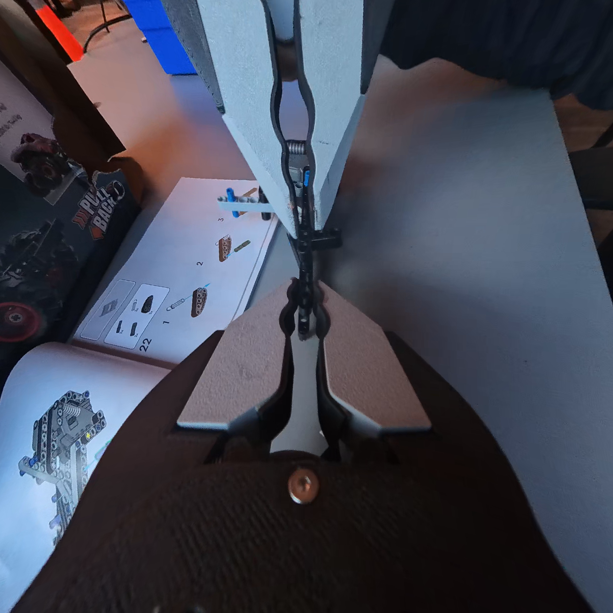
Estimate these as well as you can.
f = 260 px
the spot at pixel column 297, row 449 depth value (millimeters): 149
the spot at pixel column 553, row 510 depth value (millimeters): 123
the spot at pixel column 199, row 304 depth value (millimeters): 199
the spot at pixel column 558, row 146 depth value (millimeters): 227
